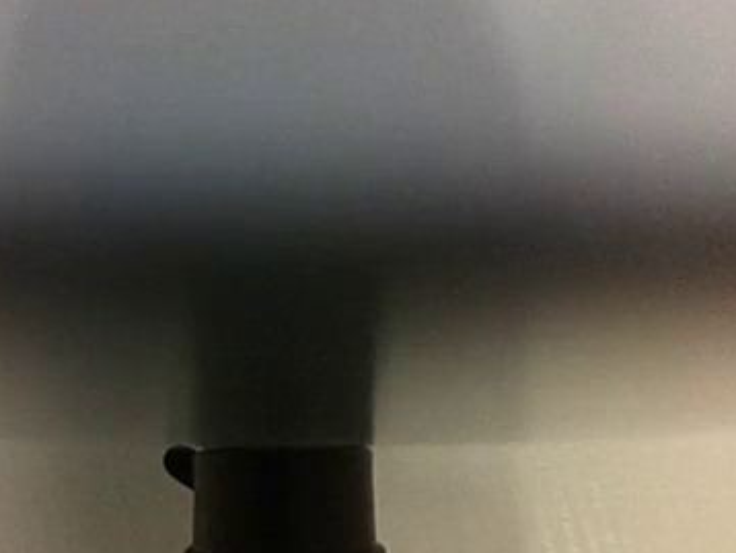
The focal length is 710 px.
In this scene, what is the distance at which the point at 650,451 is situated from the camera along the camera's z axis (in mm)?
137

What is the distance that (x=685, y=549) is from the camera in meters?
0.13

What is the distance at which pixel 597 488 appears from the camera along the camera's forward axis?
13.5 centimetres

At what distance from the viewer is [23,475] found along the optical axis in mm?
128

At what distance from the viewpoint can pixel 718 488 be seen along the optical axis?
13.6cm

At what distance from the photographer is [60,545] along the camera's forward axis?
0.411 ft

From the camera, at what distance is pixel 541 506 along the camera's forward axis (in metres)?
0.13

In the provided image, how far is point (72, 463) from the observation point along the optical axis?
129 millimetres

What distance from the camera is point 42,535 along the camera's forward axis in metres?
0.12
